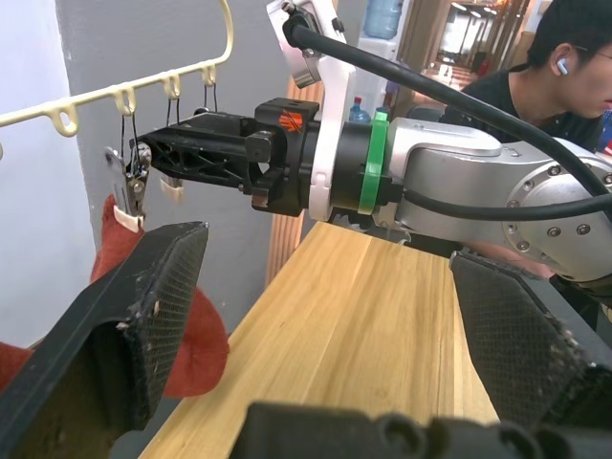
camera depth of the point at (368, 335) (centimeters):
42
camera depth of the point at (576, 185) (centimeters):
17
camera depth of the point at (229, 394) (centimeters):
33
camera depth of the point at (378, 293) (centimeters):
48
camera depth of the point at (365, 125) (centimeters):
19
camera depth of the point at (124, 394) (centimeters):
7
